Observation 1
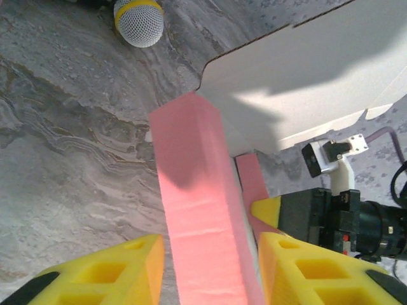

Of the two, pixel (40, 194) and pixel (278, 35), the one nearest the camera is pixel (278, 35).
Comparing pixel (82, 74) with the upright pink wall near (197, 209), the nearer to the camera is the upright pink wall near (197, 209).
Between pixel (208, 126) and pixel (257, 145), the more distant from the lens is pixel (257, 145).
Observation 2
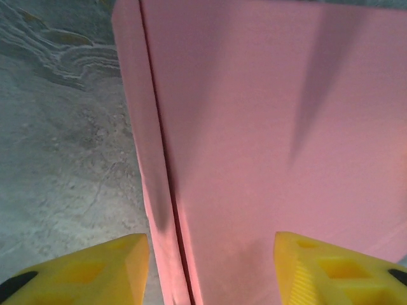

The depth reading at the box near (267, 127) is 131 millimeters.
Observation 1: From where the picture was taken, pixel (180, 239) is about 115 millimeters away.
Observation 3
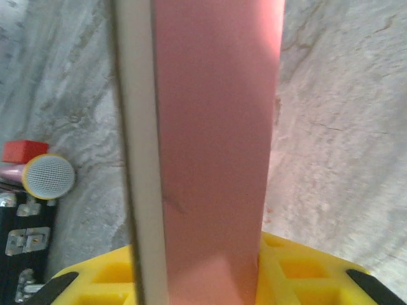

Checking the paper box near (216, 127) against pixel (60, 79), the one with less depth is the paper box near (216, 127).
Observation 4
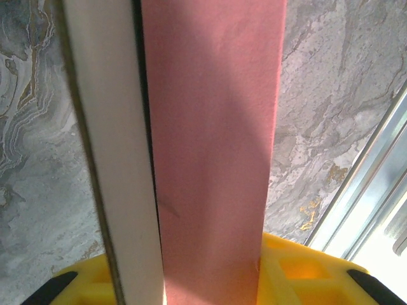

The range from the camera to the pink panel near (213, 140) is 55 millimeters.
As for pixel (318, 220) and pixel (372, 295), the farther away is pixel (318, 220).
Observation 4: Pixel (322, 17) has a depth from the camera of 170 millimeters.
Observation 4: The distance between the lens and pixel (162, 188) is 59 millimeters.
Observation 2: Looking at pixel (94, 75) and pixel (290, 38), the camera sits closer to pixel (94, 75).
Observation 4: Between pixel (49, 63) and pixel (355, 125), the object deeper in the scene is pixel (355, 125).
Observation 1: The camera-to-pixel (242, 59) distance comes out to 106 millimeters.
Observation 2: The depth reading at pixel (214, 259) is 124 millimeters.
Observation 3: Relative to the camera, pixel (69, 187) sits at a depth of 290 millimeters.
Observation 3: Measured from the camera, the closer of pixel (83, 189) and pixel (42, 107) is pixel (83, 189).
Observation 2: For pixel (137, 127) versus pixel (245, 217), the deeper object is pixel (245, 217).
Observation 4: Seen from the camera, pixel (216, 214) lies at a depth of 62 millimeters.
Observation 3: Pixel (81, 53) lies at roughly 343 millimeters from the camera.
